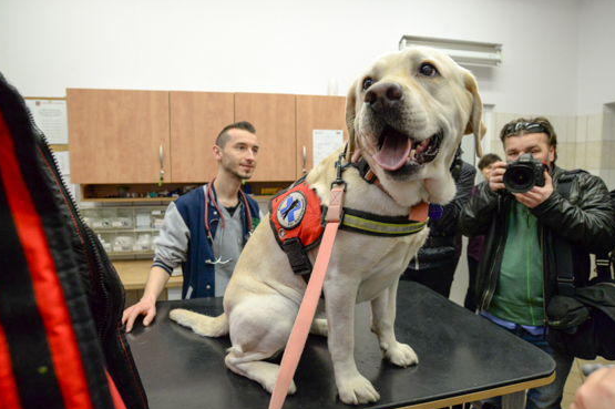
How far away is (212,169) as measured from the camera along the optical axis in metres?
3.43

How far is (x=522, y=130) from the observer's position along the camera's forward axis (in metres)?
1.80

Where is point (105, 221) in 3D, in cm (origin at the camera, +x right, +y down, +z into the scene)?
(-219, 18, 361)

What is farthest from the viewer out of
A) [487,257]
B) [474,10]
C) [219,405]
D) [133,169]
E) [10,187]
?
[474,10]

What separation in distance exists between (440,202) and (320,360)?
2.31ft

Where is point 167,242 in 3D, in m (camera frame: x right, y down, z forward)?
(-0.86, 0.23, 2.04)

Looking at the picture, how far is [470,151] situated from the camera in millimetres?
4126

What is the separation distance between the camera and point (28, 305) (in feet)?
1.18

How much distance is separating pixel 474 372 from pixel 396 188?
673 mm

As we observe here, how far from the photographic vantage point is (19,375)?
0.35m

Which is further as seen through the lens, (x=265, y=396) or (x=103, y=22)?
(x=103, y=22)

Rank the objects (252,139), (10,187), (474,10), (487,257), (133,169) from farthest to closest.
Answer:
(474,10)
(133,169)
(252,139)
(487,257)
(10,187)

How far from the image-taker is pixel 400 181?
918mm

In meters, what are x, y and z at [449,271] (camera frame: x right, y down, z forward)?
(1.08, 0.51, 2.55)

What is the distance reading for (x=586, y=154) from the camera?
4302 mm

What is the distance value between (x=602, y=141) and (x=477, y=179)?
161 cm

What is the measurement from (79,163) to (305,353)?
3.09m

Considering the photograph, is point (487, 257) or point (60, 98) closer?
point (487, 257)

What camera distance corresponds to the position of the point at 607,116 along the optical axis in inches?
163

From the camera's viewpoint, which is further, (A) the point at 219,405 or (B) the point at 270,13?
(B) the point at 270,13

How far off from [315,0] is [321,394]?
410cm

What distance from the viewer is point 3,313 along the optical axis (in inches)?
13.8

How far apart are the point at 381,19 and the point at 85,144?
356cm
